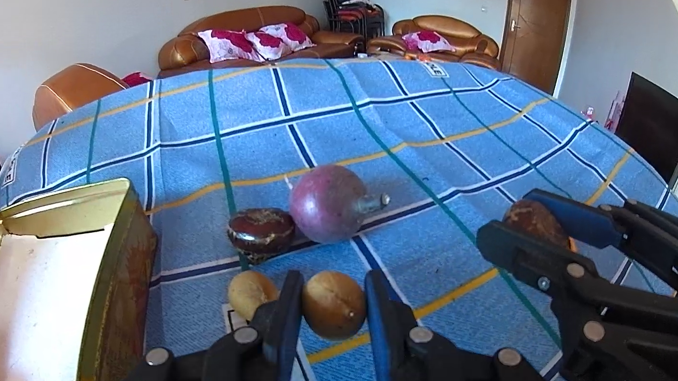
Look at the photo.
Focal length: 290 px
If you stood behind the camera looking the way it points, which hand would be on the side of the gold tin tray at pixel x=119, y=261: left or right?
Left

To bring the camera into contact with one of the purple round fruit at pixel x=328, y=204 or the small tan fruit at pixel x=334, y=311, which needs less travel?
The small tan fruit

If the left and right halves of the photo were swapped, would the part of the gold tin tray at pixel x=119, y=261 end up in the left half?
No

